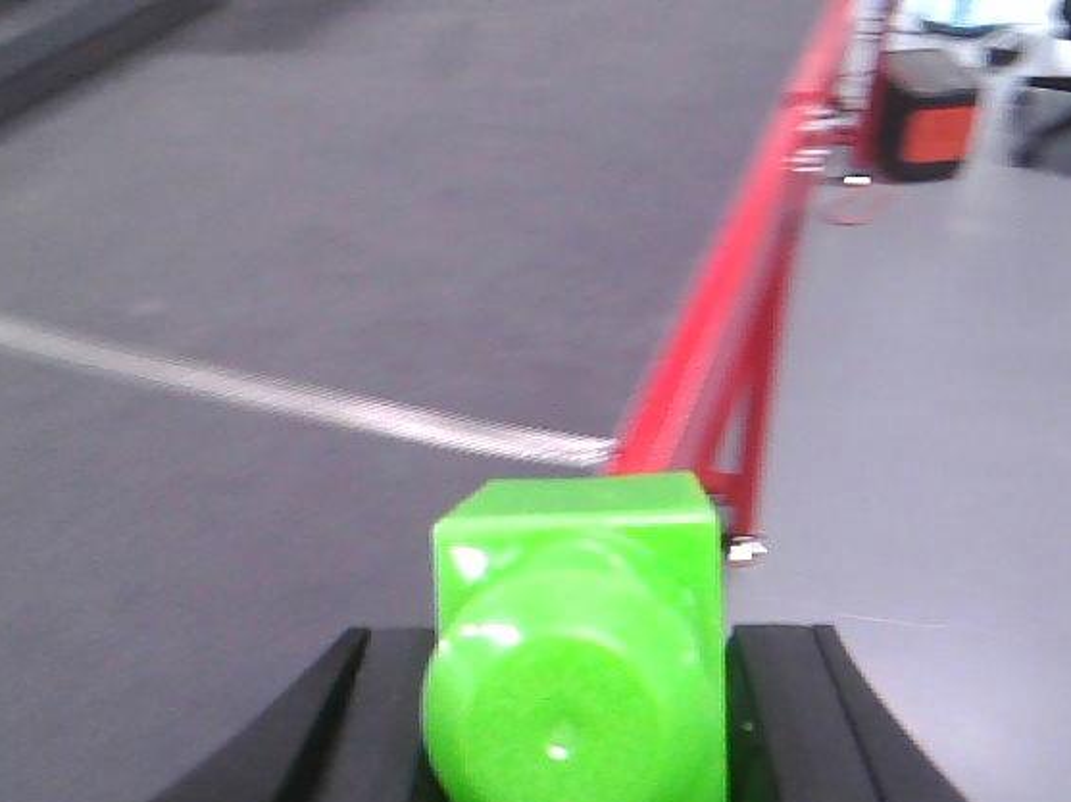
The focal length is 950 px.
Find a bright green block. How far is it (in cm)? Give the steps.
Pixel: (577, 668)
Edges: (423, 701), (723, 697)
Span in the image = √((723 − 423)² + (701 − 697)²) = 300 px
Physical span ≈ 3.1 cm
Distance from the camera = focal length × physical span / span in the image = 950 × 3.1 / 300 = 9.8 cm
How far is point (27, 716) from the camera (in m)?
0.521
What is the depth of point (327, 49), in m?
1.279
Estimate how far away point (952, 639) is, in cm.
145.6
